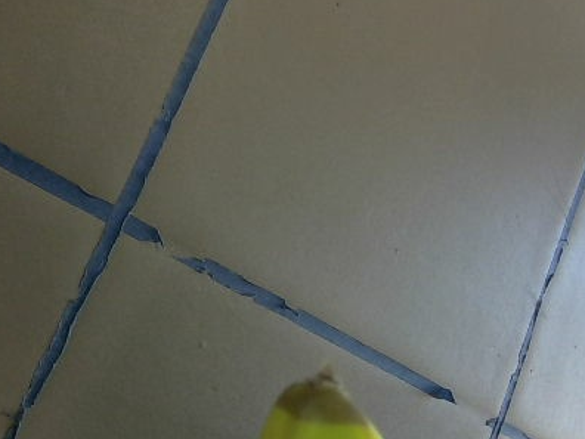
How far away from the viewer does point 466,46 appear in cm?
52.4

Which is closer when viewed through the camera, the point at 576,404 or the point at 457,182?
the point at 457,182

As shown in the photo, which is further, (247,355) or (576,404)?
(576,404)

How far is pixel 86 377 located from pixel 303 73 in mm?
220

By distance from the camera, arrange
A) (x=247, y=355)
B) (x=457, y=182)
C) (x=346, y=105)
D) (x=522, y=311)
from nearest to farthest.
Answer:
(x=247, y=355)
(x=346, y=105)
(x=457, y=182)
(x=522, y=311)

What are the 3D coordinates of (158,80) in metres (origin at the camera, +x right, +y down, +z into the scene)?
(-0.071, -0.073, 0.365)

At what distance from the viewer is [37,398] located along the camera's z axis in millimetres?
332

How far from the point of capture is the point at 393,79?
1.569 feet

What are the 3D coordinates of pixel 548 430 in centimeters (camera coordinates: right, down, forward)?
(23.8, 19.6, 63.7)

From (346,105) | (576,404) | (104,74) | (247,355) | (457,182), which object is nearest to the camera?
(104,74)

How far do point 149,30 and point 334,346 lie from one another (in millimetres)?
232

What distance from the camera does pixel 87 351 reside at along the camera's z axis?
34.8 centimetres

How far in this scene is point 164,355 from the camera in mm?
376

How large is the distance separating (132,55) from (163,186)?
0.228 ft

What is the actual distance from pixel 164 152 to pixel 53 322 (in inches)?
4.16

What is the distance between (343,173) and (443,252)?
0.121 meters

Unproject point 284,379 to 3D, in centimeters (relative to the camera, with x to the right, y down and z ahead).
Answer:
(-0.5, 10.1, 43.2)

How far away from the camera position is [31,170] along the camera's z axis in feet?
1.066

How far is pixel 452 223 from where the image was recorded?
528 mm

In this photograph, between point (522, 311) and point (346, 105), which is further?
point (522, 311)

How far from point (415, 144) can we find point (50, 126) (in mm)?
264

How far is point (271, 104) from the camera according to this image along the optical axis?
412 millimetres

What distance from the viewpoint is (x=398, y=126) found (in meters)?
0.483
